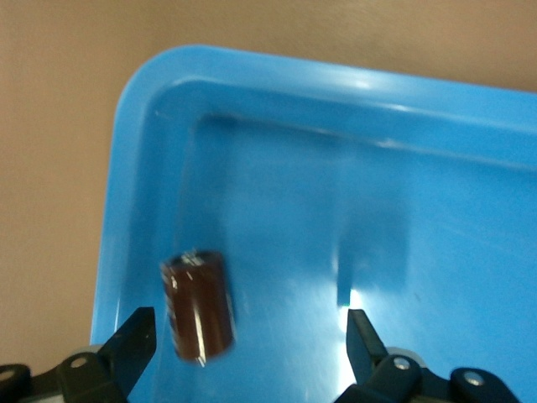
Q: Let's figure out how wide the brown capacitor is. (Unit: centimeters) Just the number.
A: 3.0
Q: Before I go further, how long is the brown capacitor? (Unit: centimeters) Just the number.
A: 5.4
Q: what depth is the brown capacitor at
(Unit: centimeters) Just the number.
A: 15.3
